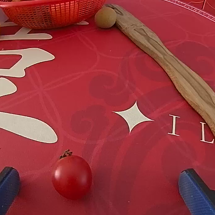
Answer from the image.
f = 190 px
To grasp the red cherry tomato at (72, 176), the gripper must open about 2.3 cm.
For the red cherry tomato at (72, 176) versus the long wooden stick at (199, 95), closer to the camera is the red cherry tomato.
